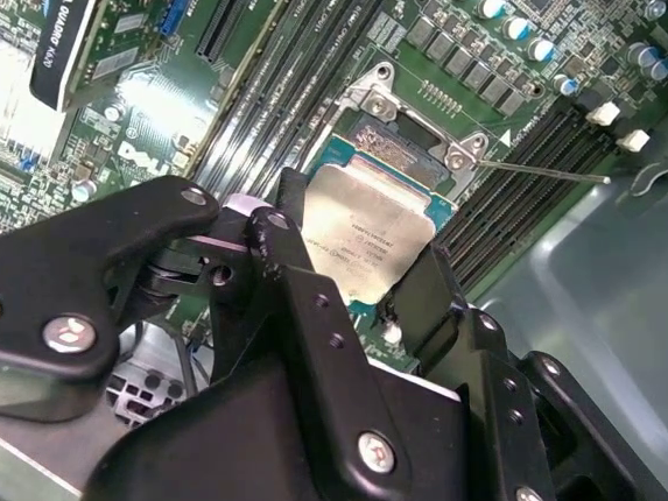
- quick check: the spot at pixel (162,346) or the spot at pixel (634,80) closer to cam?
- The spot at pixel (634,80).
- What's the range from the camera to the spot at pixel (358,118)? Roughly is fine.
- About 21cm.
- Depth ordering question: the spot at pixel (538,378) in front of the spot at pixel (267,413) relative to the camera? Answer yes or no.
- No.
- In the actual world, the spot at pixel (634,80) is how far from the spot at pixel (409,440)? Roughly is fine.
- About 21cm.
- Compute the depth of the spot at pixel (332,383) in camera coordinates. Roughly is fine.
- About 7cm.
